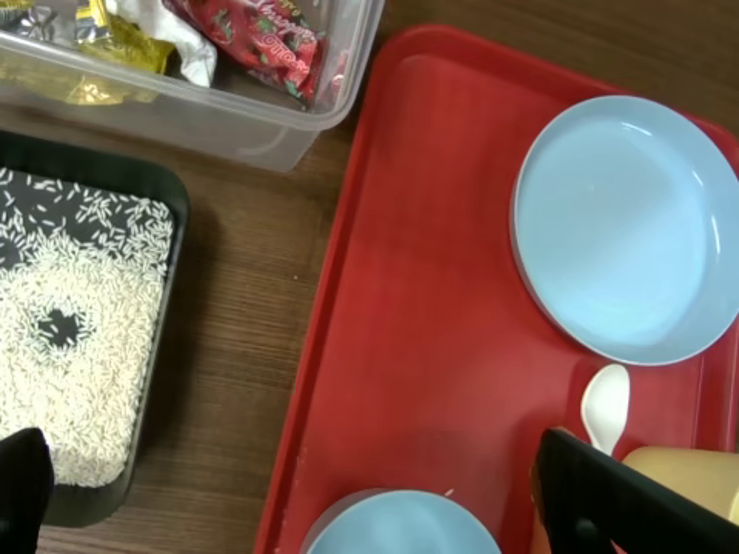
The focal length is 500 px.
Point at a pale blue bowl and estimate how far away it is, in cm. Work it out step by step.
Location: (382, 522)
Edge pixels: (317, 522), (479, 522)
Apparent size = 479 - 317 = 162 px
Physical size ≈ 8.6 cm
Distance from the camera = focal length · physical size / apparent size = 500 · 8.6 / 162 = 26.5 cm
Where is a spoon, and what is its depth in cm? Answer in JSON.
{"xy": [608, 390], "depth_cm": 32.4}
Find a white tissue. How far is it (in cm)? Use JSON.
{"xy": [160, 23], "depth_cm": 28.0}
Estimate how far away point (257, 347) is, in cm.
30.3
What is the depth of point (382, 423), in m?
0.306
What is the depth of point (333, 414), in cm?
30.2
